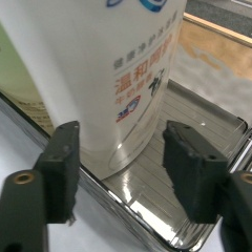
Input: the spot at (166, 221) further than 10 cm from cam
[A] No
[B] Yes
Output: [B] Yes
